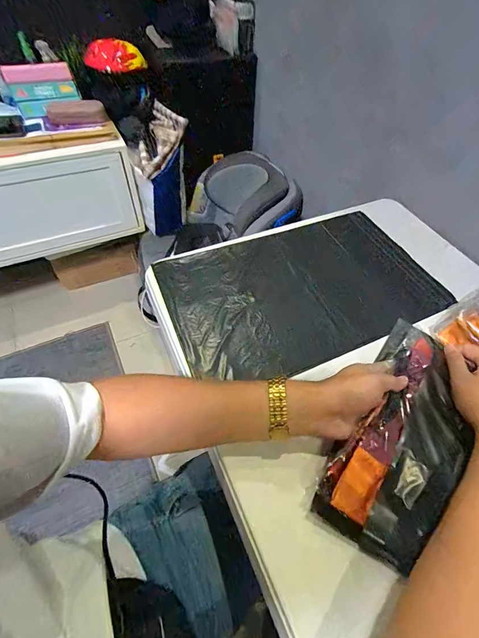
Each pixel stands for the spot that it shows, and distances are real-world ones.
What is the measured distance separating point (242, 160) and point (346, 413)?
119.7 centimetres

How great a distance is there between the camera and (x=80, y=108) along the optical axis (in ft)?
3.40

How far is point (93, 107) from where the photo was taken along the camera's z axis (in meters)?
1.04

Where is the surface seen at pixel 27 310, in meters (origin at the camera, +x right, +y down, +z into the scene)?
(-0.927, -0.046, 1.597)

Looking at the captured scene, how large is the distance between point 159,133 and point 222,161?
0.955 feet

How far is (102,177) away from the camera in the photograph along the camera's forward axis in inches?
44.28

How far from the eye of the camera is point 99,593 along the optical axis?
393 millimetres

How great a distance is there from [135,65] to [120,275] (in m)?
0.85

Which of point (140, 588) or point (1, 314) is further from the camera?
point (1, 314)

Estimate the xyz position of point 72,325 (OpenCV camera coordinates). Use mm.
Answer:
(-661, 21, 1436)

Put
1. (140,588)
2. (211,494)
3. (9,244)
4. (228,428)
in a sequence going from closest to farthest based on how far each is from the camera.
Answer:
(228,428)
(140,588)
(211,494)
(9,244)

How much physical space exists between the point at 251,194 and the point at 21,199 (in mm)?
763

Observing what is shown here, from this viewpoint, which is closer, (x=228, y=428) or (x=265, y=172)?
(x=228, y=428)

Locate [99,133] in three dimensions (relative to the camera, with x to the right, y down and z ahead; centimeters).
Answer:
(-43.6, -58.6, 106.2)

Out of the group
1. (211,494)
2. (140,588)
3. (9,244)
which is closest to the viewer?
(140,588)

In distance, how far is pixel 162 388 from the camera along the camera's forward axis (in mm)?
392

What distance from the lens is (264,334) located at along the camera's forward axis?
533 mm

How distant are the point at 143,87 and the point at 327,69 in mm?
646

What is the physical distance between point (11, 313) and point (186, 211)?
2.937 ft

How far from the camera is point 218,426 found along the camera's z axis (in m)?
0.39

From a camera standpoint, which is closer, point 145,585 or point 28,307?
point 145,585

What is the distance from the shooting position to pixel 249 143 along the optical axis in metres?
1.33

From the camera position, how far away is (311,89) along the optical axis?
1097 mm
